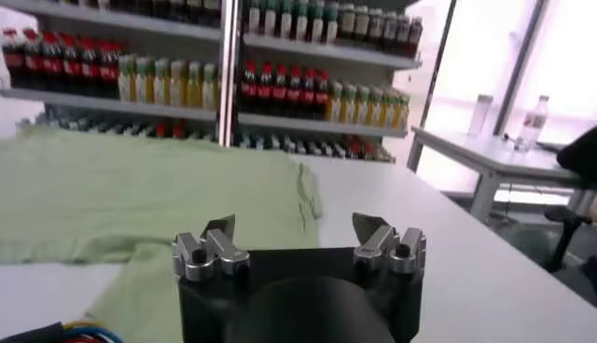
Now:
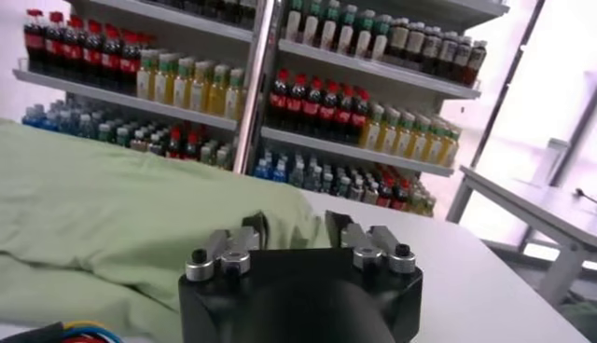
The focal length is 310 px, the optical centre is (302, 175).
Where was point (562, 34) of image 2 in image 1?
out of view
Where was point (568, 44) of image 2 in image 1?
out of view
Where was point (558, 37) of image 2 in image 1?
out of view
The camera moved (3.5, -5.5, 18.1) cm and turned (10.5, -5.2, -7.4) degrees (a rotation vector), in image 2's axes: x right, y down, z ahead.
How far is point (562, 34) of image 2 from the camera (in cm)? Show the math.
In image 1: out of view, so can't triangulate
Estimated depth ≈ 181.3 cm
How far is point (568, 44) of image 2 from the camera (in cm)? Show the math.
In image 1: out of view, so can't triangulate
Estimated depth ≈ 183.5 cm
